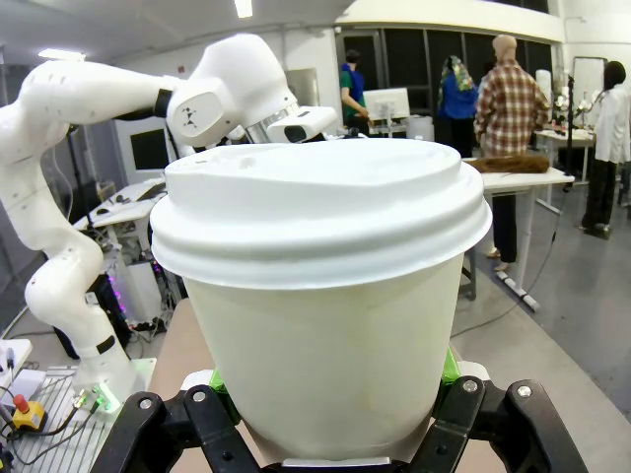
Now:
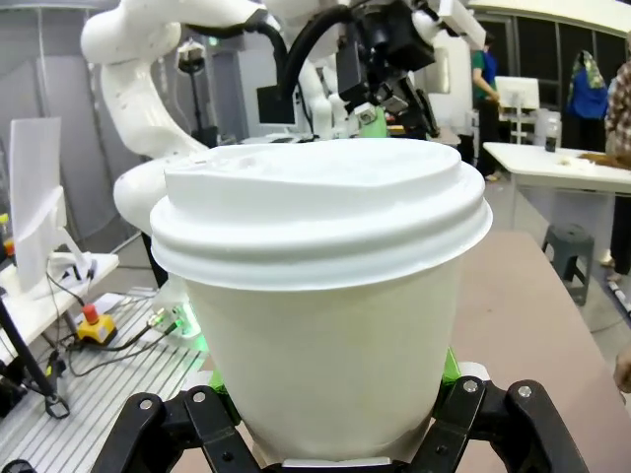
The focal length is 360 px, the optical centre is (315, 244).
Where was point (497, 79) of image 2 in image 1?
[365, 94]
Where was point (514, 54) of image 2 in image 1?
[382, 66]
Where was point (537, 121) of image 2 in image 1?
[409, 128]
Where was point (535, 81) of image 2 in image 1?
[405, 90]
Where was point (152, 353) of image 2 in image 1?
[84, 431]
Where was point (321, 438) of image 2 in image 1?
moved
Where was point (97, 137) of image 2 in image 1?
out of view
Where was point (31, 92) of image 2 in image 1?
out of view
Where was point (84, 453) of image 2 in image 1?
out of view
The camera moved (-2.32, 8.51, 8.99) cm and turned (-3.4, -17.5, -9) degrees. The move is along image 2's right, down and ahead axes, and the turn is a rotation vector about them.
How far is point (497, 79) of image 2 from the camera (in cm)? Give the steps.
Same point in image 1: (365, 94)
Lens distortion: too large to triangulate
Estimated depth ≈ 388.8 cm
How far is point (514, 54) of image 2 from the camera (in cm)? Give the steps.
Same point in image 1: (382, 66)
Lens distortion: too large to triangulate
Estimated depth ≈ 476.1 cm
